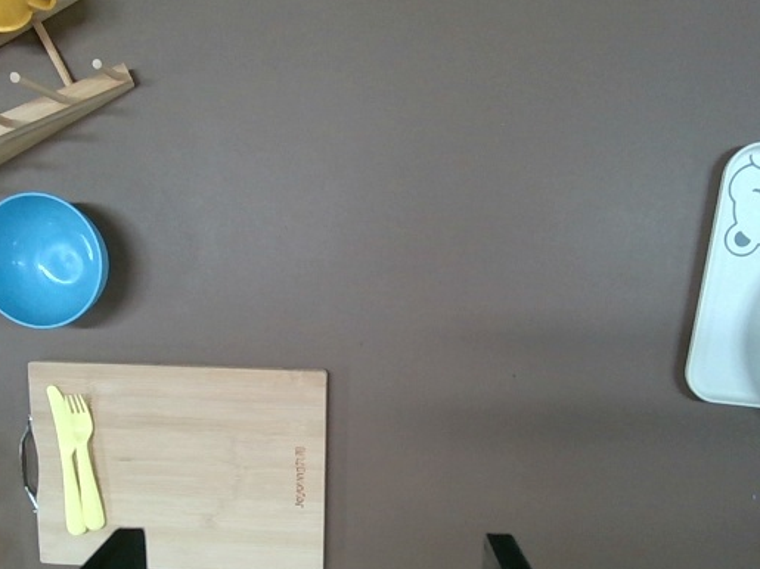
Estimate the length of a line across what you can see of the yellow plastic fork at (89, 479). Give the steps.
True span ~ 15.4 cm
Edges: (76, 395), (97, 529)
Span in the image = sqrt((97 - 76)**2 + (529 - 395)**2) = 136 px
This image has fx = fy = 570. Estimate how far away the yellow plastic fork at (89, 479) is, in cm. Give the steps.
Distance = focal length * true span / span in the image = 570 * 15.4 / 136 = 64.5 cm
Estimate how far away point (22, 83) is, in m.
0.495
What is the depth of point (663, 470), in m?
0.621
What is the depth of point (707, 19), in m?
0.559
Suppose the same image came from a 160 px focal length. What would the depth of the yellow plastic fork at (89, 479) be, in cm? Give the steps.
Distance = focal length * true span / span in the image = 160 * 15.4 / 136 = 18.1 cm
